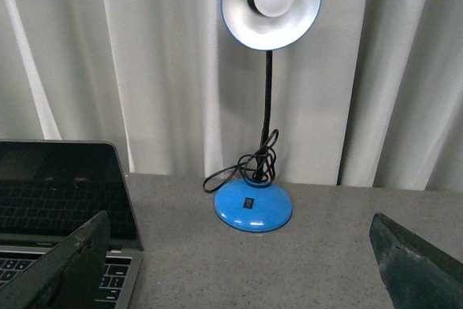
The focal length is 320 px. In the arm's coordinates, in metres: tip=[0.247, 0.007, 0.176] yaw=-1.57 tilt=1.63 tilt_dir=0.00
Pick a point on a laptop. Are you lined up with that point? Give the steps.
Laptop: at (37, 195)
Going straight down, the gripper lands: below the image
Error right in the image ≈ -0.237 m
Error up in the image ≈ 0.263 m
Image right, in the arm's axes = (cos(yaw), sin(yaw)) = (cos(-1.57), sin(-1.57)) = (0.001, -1.000)
Image up, in the arm's axes = (-sin(yaw), cos(yaw)) = (1.000, 0.001)
Move = error right × image right + error up × image up = -0.237 × (0.001, -1.000) + 0.263 × (1.000, 0.001) = (0.263, 0.237) m
New position = tip + move = (0.247, 0.007) + (0.263, 0.237) = (0.510, 0.244) m
Distance to move = √(0.263² + 0.237²) = 0.354 m
Lined up (within 0.02 m)? 0.354 ≥ 0.02, so no
